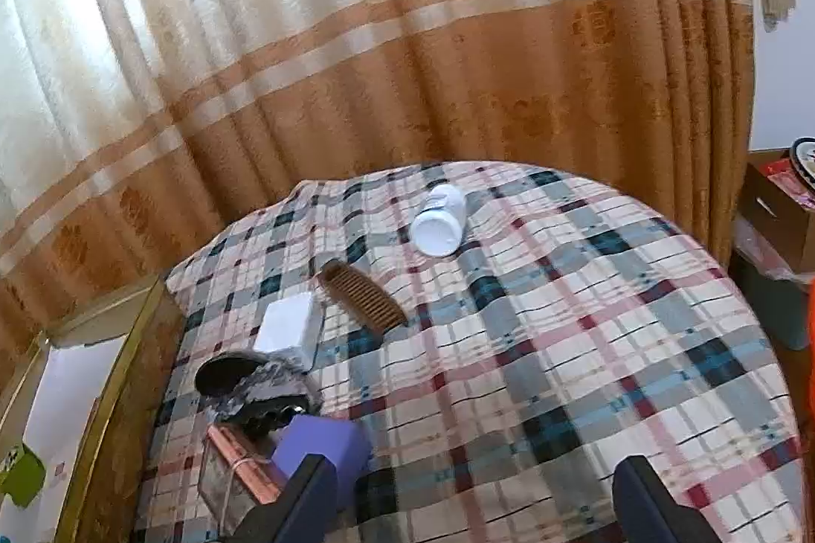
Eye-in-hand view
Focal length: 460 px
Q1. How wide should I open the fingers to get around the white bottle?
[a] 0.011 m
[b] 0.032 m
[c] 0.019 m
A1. b

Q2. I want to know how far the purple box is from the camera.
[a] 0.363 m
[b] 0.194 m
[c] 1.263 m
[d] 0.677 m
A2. b

